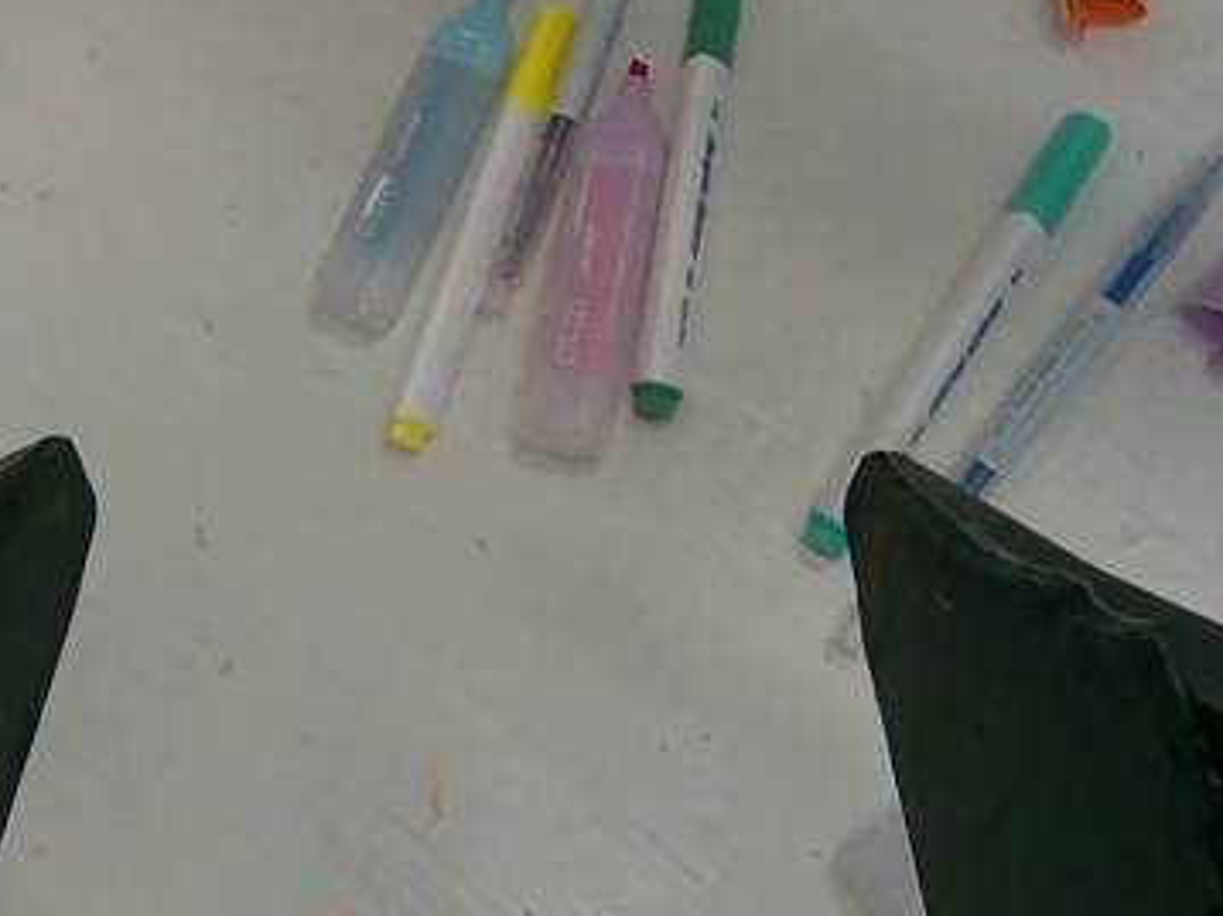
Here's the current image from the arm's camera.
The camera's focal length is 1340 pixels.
the pink marker longest visible dimension (m):
0.10
the teal cap located at column 1077, row 145 camera distance (m):
0.32
the blue pen range from camera (m):
0.31
